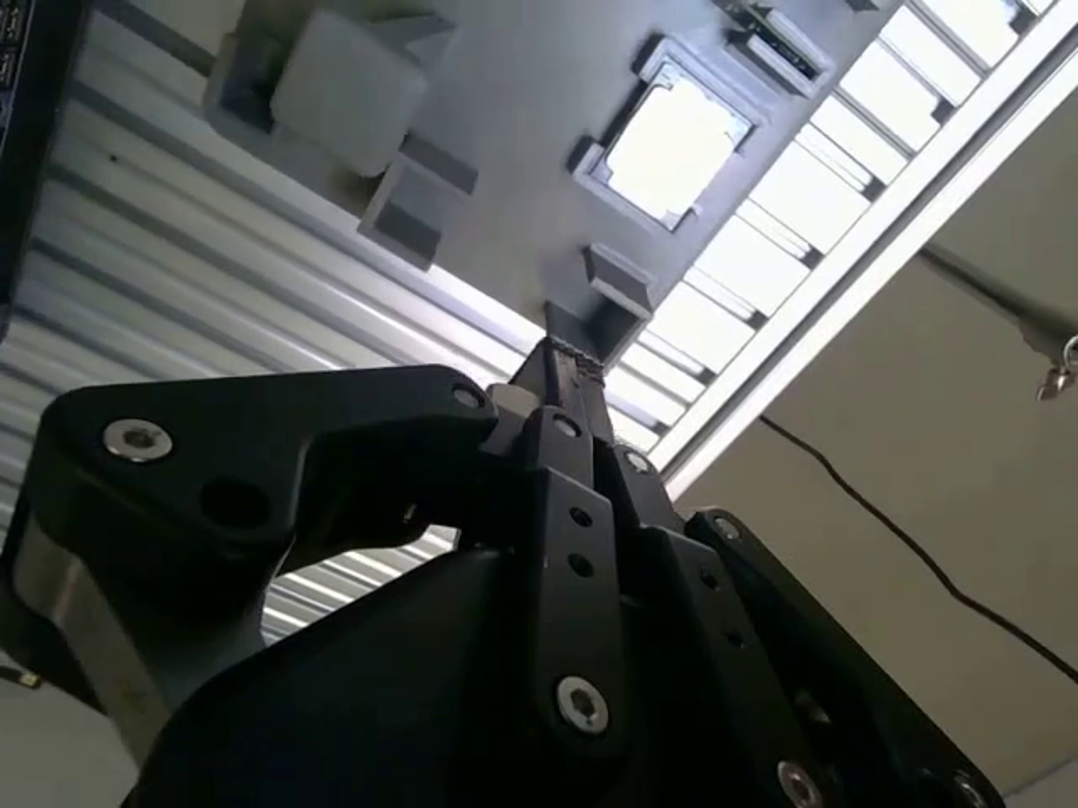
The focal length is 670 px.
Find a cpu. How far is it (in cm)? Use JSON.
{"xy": [674, 152], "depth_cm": 27.7}
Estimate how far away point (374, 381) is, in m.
0.099
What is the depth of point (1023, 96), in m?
0.287
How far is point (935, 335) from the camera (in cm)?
126.1
